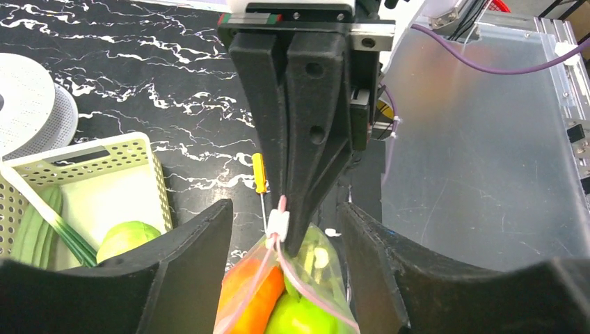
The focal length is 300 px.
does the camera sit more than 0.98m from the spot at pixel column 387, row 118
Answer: No.
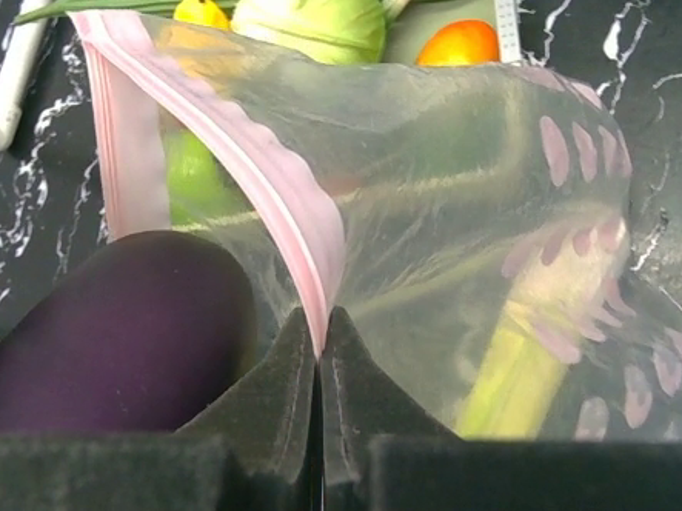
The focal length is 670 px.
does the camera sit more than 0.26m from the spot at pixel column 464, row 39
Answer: Yes.
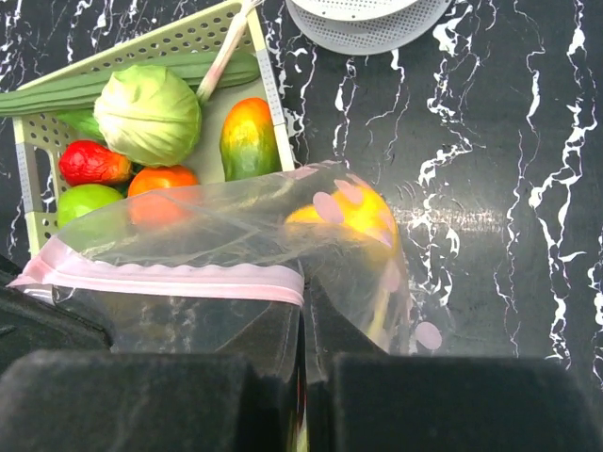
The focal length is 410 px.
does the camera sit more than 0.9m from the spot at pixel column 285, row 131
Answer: No.
